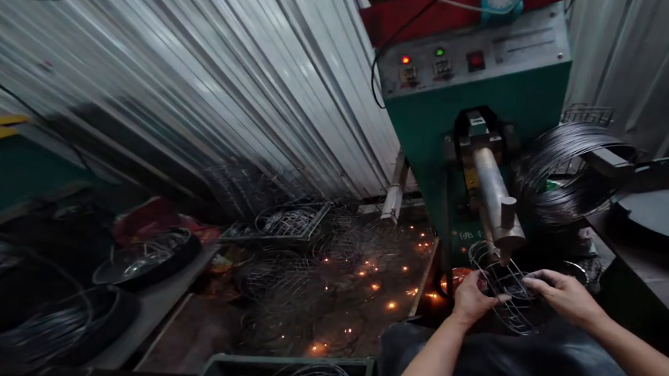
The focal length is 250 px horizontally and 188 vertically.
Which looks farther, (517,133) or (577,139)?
(517,133)

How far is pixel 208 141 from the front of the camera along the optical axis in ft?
5.585

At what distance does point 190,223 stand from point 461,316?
75.09 inches

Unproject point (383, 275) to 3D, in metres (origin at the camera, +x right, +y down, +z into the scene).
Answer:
(0.233, 0.598, 1.207)

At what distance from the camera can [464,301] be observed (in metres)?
0.351

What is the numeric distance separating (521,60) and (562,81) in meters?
0.096

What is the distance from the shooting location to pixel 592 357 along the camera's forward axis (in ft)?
0.749

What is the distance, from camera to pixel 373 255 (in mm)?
1305

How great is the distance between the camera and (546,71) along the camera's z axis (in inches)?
16.26

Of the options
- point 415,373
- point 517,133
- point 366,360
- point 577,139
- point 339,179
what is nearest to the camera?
point 415,373

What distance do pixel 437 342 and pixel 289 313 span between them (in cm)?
114.7

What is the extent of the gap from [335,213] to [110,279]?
1036 millimetres

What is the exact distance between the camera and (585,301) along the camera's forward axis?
0.197 m

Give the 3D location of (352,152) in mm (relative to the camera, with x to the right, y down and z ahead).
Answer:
(104, -244, 1411)

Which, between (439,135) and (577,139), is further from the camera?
(439,135)

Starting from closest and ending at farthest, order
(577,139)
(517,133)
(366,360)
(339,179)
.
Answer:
(577,139), (517,133), (366,360), (339,179)

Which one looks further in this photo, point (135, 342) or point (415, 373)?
point (135, 342)

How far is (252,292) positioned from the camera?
4.373 ft

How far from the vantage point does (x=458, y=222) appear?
0.717 m

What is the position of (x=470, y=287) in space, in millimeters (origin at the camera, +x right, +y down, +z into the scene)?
(237, 238, 369)

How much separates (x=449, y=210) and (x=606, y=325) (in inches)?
19.56

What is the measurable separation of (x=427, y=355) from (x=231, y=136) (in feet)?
5.234

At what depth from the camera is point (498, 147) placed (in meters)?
0.461
